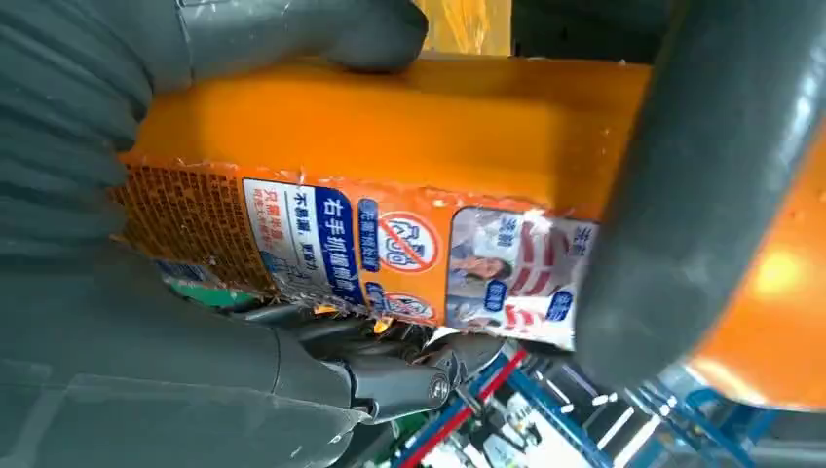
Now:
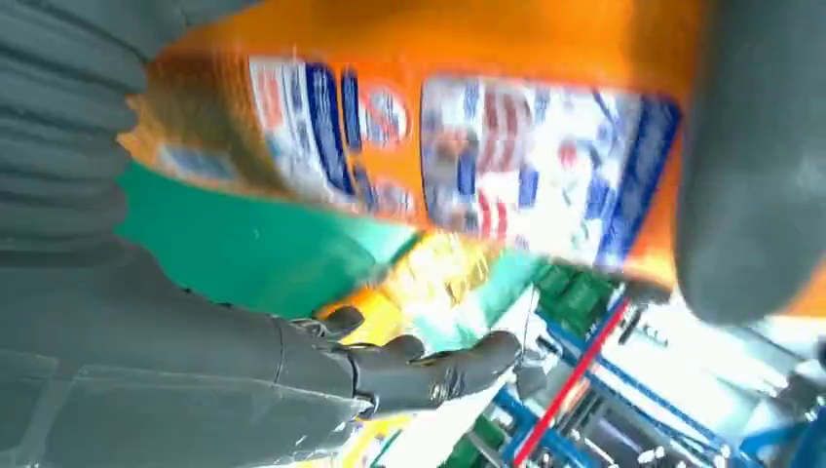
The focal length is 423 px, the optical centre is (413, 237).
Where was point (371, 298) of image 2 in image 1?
hidden
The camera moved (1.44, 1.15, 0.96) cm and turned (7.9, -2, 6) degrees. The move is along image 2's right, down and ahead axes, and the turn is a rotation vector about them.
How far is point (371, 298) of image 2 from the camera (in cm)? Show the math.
Match in image 1: hidden, so can't triangulate
Depth by eye ≈ 40.8 cm
